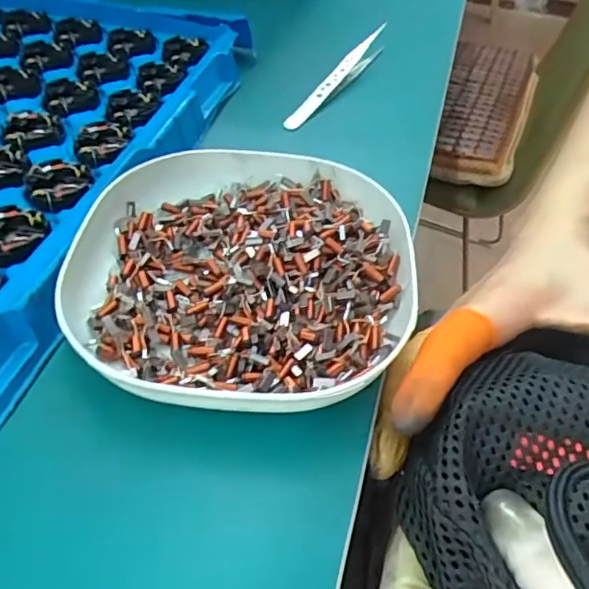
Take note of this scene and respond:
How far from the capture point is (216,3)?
0.494 metres

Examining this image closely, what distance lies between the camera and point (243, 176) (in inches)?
10.35

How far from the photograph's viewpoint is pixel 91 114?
30.7cm

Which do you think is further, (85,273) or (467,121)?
(467,121)

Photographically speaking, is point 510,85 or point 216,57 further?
point 510,85

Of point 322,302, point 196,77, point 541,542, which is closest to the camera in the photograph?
point 541,542

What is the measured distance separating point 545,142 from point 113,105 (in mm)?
623

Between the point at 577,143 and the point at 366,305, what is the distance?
0.174m

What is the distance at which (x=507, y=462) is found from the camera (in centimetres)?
17.6

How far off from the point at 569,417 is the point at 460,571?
0.060 metres

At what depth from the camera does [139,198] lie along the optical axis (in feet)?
0.814

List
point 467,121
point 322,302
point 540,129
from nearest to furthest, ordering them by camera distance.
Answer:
1. point 322,302
2. point 540,129
3. point 467,121

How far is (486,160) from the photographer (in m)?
0.792

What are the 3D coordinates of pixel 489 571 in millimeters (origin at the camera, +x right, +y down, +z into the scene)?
(55, 79, 153)

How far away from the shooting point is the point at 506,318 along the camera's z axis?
215 mm

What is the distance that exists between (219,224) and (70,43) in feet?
0.691

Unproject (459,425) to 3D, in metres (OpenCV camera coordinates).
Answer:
(0.054, 0.042, 0.175)

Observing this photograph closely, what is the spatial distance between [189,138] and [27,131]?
8.4 cm

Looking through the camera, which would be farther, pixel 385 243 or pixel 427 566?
pixel 385 243

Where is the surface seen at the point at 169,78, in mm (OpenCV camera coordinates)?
(-77, -133, 334)

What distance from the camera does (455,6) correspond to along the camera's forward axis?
137.7cm

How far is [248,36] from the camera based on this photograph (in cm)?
37.9

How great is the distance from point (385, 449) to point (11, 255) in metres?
0.170
